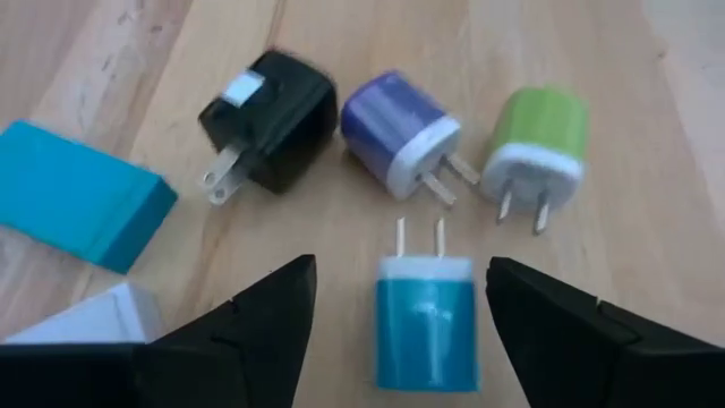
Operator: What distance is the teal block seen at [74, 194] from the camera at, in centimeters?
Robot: Roughly 11.9 centimeters
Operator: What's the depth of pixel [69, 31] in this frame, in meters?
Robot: Roughly 0.170 meters
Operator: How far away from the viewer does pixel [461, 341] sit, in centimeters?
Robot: Roughly 9.5 centimeters
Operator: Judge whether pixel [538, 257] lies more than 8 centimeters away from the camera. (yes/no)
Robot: Yes
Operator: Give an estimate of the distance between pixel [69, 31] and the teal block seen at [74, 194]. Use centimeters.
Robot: Roughly 10.3 centimeters
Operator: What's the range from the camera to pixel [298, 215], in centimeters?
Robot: Roughly 13.4 centimeters
